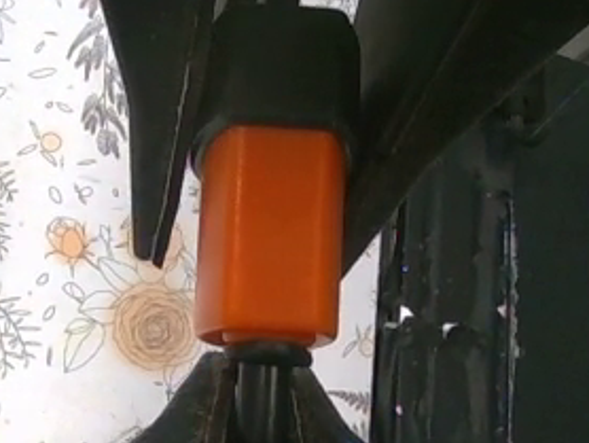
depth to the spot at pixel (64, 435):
34.4 centimeters
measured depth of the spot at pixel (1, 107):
37.8 centimeters
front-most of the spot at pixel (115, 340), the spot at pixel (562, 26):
the spot at pixel (562, 26)
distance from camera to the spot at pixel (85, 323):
36.1 centimeters
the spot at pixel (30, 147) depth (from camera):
37.7 centimeters
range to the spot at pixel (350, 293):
40.9 centimeters
